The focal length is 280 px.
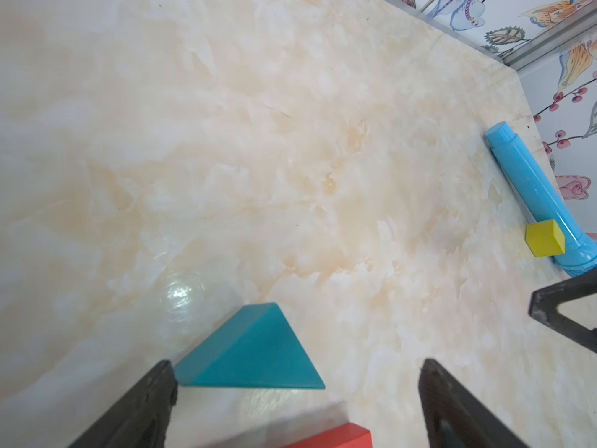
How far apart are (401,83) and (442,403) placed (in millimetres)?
270

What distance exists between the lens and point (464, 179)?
0.301 m

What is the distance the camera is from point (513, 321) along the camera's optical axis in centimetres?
28.9

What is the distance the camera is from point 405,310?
201 millimetres

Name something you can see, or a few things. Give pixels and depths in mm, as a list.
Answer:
- yellow cube (543, 237): 345 mm
- smooth light-blue tube (533, 189): 352 mm

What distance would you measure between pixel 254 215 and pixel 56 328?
0.090 metres

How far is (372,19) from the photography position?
0.897 ft

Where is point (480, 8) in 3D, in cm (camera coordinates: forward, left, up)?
(41.5, -27.3, 30.3)

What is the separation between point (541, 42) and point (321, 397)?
0.704 meters

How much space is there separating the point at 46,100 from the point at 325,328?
162 millimetres

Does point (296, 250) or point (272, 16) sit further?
point (272, 16)

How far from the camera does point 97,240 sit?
0.111 metres

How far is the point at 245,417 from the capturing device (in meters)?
0.127

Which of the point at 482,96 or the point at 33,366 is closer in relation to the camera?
the point at 33,366

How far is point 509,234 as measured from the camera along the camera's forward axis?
0.334m

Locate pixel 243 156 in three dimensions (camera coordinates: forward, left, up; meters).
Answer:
(0.156, 0.030, 0.035)

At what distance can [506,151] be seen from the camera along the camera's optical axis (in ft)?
1.135

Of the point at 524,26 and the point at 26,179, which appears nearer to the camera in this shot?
the point at 26,179
